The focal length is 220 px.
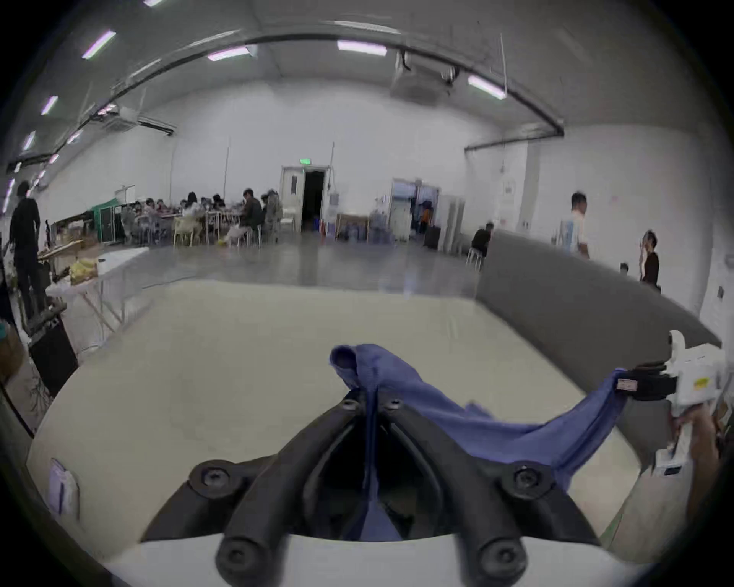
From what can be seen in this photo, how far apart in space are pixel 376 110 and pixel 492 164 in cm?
458.9

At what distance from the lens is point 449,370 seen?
70.9 cm

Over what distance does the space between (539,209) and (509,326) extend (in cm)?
743.2

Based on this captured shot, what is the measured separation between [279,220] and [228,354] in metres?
5.110

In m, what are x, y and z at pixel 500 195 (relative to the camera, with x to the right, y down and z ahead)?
(4.991, -3.698, 6.660)

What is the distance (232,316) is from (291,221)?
6221 millimetres

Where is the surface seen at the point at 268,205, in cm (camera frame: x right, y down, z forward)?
(-223.9, -199.9, 433.7)

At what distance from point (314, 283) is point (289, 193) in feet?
15.074

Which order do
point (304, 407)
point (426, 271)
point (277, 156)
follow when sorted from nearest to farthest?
point (304, 407) < point (426, 271) < point (277, 156)

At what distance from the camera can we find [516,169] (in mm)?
5665

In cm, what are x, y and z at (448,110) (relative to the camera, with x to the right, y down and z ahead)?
(278.8, -631.7, 536.1)

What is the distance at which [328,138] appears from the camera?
5.476 meters

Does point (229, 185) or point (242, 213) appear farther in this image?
point (229, 185)

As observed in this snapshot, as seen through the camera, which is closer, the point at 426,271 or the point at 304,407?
the point at 304,407

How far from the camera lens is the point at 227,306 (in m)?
0.895

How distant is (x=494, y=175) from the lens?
6462mm

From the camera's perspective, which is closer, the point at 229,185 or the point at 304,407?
the point at 304,407

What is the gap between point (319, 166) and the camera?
5.790 metres

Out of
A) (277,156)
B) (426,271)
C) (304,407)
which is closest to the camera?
(304,407)

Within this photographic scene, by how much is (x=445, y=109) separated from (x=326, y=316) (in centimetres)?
828.9

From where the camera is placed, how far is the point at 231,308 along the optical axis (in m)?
0.889

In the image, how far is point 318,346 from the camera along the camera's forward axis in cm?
75.4

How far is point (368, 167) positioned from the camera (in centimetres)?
603.8
